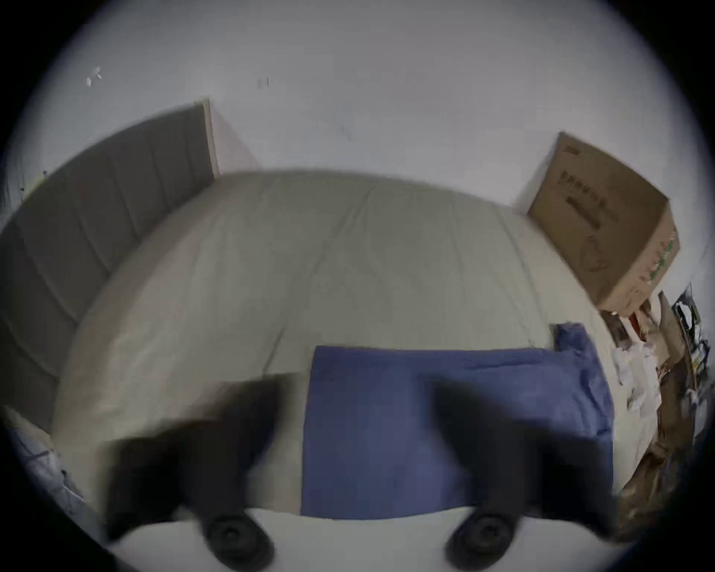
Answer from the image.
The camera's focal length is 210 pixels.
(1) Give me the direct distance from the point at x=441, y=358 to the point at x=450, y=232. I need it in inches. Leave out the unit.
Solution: 15
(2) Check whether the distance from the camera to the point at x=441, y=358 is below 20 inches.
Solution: Yes.
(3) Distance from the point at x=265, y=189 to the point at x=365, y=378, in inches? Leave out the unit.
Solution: 25
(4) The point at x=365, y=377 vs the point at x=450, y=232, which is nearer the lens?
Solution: point at x=365, y=377
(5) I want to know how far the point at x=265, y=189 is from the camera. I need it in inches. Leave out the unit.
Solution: 24
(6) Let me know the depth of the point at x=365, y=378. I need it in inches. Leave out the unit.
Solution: 10
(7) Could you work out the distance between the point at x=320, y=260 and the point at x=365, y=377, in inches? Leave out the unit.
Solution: 9
